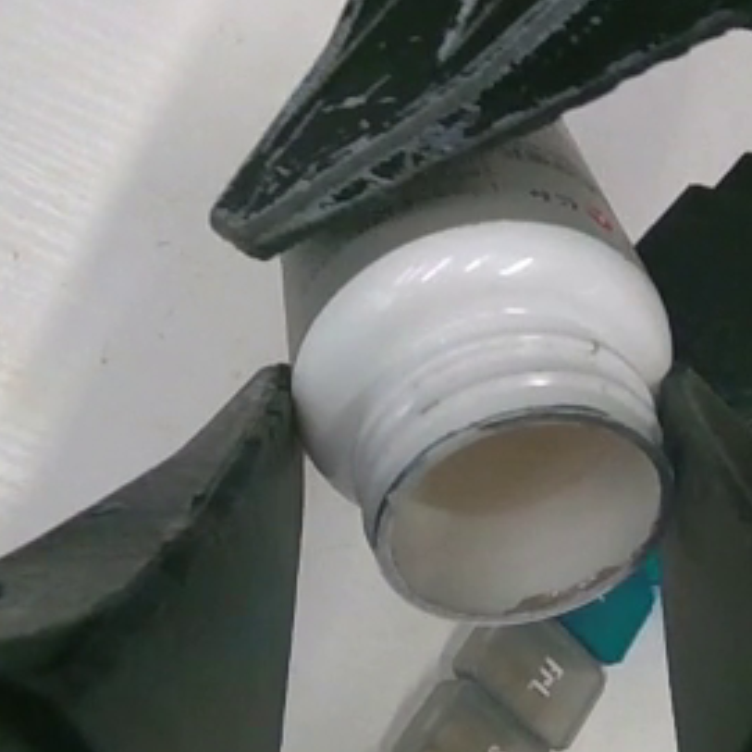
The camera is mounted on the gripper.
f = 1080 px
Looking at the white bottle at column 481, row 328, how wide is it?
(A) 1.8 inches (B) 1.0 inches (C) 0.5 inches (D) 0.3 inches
A
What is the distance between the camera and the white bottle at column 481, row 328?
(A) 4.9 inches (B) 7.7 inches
A
